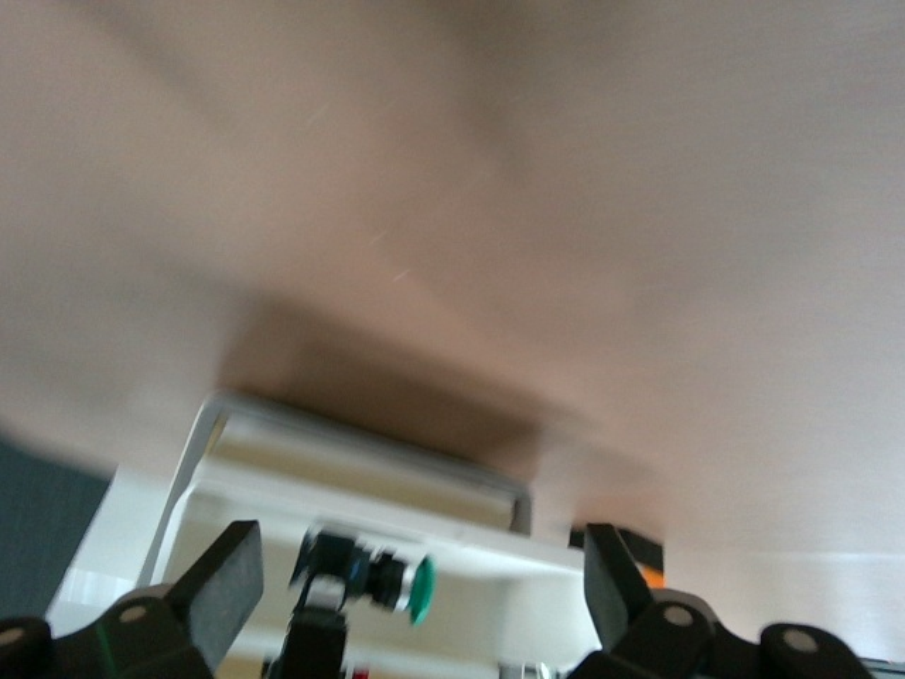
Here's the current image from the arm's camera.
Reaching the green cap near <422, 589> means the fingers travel 0.013 m to the left, 0.118 m down and 0.191 m forward.
